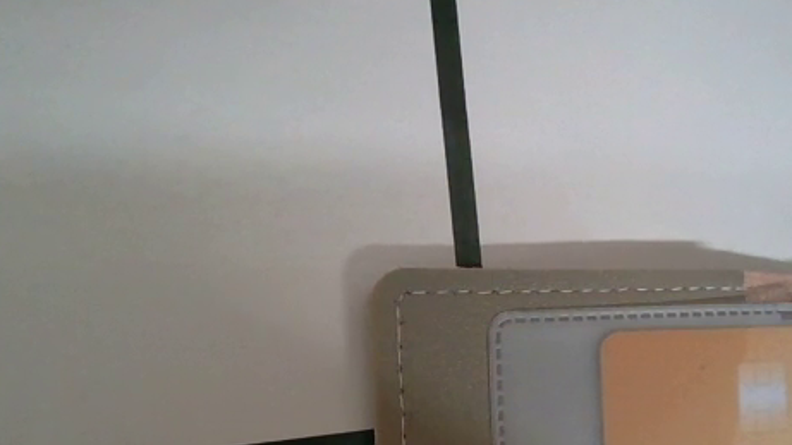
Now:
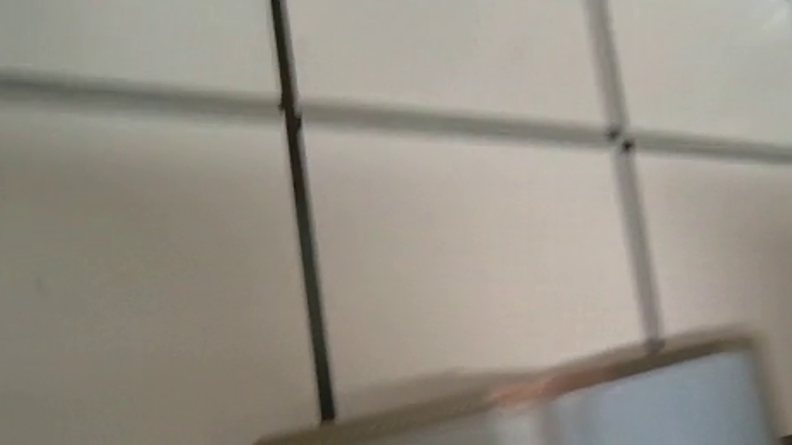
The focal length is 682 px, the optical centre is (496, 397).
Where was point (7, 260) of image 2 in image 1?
out of view
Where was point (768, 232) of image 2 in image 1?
out of view
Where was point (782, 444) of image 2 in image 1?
out of view
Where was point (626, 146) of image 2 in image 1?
out of view
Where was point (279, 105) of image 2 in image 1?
out of view
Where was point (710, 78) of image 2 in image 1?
out of view
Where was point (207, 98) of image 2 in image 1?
out of view
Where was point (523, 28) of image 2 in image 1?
out of view
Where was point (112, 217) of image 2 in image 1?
out of view
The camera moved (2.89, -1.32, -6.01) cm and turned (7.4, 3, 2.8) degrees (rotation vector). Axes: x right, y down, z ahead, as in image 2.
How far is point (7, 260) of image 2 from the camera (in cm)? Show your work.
Same point in image 1: out of view, so can't triangulate
Depth by eye ≈ 13.5 cm
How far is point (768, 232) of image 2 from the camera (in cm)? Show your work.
Same point in image 1: out of view, so can't triangulate
Depth by eye ≈ 23.0 cm
